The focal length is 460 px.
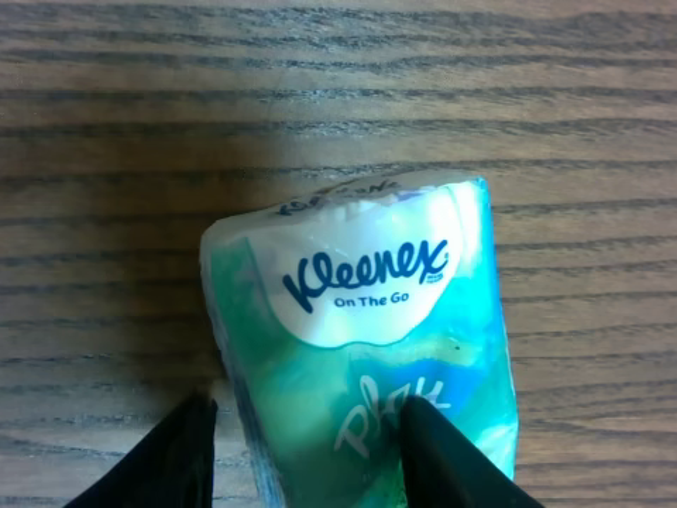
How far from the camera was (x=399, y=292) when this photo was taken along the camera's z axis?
0.079 meters

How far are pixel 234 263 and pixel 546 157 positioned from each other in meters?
0.078

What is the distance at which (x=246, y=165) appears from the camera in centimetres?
9.3

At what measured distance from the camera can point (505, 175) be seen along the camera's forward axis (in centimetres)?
10.7

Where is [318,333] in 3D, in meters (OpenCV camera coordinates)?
(-0.003, 0.013, 0.076)

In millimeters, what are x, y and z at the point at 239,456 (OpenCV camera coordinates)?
(-23, 47, 105)

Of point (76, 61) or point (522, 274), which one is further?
point (522, 274)

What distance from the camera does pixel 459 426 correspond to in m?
0.088

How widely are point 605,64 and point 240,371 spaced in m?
0.106

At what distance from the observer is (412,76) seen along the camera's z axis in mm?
98

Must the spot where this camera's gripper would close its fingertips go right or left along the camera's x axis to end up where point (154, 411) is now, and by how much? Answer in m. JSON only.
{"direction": "left", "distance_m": 0.036}

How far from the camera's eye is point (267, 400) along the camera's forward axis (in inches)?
3.05

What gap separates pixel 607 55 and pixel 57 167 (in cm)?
12.2

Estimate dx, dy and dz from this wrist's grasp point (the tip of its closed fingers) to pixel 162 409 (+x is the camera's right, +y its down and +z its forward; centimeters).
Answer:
(-3.5, 0.0, 0.4)

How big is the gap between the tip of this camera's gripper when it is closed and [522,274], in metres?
0.060

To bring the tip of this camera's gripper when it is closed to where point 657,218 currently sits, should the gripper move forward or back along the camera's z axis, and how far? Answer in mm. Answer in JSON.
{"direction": "forward", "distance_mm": 24}

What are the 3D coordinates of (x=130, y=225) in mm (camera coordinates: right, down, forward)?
(-42, -6, 90)

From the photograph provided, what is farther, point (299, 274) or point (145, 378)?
point (145, 378)

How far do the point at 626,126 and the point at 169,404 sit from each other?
0.410 ft

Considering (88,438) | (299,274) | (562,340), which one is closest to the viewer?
(299,274)

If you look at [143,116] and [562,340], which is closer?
[143,116]

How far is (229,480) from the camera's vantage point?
0.346 ft

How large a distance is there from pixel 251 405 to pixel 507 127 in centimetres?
8.1

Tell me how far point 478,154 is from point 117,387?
94 mm

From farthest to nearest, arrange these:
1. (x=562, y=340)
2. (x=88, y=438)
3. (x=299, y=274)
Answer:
1. (x=562, y=340)
2. (x=88, y=438)
3. (x=299, y=274)

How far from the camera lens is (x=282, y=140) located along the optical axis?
0.308 ft

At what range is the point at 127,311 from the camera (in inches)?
3.66
